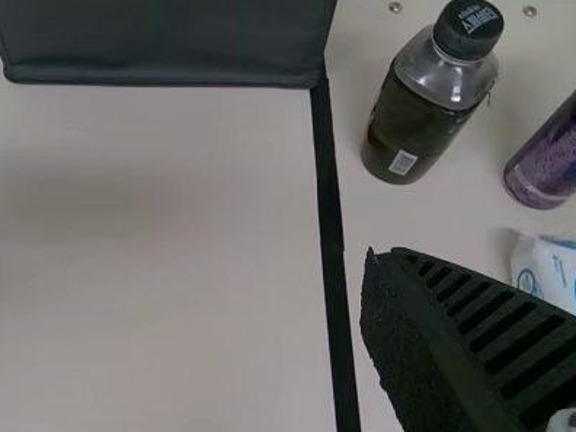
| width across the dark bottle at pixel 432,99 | 69 mm. |
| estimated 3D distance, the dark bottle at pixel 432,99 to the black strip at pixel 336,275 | 154 mm. |
